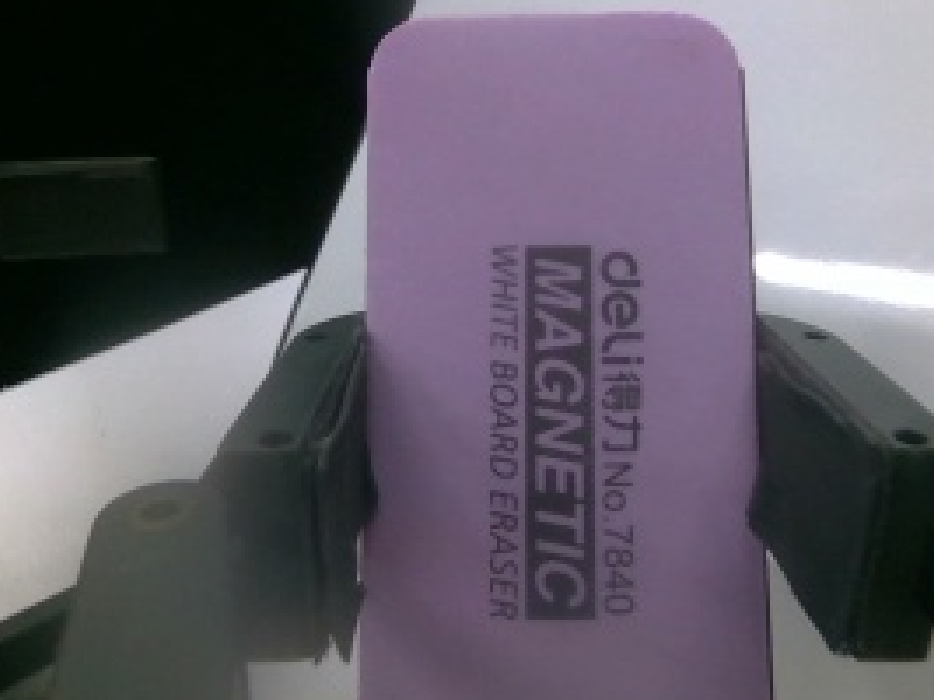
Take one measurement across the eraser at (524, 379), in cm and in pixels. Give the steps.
Actual size ≈ 4.2 cm
Edges: (372, 379), (753, 379)
Size in pixels = 753 − 372 = 381 px
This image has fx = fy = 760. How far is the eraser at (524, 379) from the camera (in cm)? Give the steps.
Depth = focal length × actual size / size in pixels = 760 × 4.2 / 381 = 8.4 cm
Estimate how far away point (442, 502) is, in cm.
8.4
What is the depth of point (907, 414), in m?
0.070
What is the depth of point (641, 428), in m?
0.083
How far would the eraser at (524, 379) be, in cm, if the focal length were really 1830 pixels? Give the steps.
Depth = focal length × actual size / size in pixels = 1830 × 4.2 / 381 = 20.2 cm
